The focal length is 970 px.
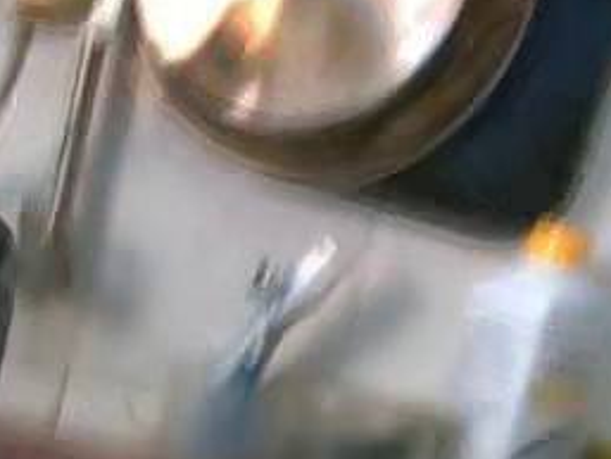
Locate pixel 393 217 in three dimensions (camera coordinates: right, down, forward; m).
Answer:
(0.059, -0.009, 0.666)

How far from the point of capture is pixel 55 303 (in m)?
0.66

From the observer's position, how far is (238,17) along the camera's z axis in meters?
0.59

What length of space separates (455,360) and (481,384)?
1.25 inches

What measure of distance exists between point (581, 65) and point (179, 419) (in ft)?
1.12

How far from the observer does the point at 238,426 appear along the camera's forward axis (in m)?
0.61

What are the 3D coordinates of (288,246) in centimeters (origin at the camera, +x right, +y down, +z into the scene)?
(-1.3, 1.1, 66.3)

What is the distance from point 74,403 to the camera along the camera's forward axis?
662 millimetres

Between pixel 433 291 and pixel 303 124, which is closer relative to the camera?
pixel 303 124

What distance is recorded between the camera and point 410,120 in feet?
1.95

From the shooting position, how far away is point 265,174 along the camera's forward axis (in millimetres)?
647

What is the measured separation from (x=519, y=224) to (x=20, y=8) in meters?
0.35

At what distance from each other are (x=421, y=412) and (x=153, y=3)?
0.31 metres

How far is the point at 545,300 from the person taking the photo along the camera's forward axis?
0.58 meters

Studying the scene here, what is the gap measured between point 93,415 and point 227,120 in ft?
0.76

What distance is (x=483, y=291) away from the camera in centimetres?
61.5

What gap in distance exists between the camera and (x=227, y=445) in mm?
609

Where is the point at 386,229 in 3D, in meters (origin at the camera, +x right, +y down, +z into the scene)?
(0.055, 0.000, 0.666)

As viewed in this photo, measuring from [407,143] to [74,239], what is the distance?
23.8 centimetres

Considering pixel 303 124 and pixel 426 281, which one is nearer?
pixel 303 124
